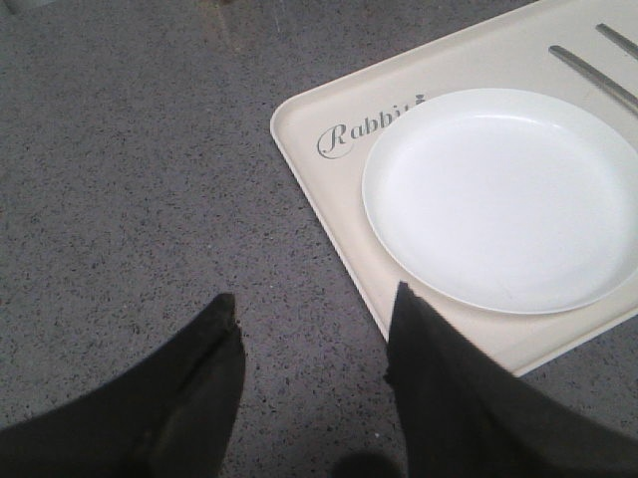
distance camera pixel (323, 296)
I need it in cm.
31.5
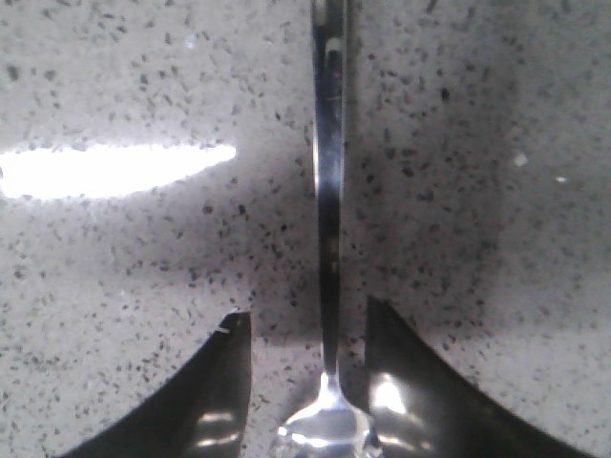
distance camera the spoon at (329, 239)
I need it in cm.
12.9
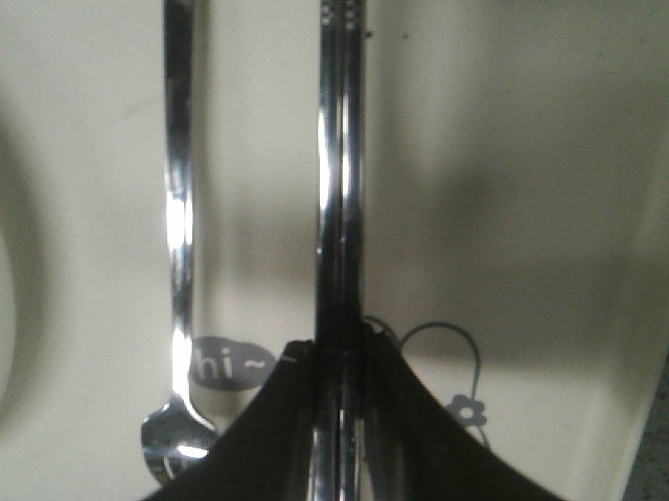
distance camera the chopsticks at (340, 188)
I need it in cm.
11.2
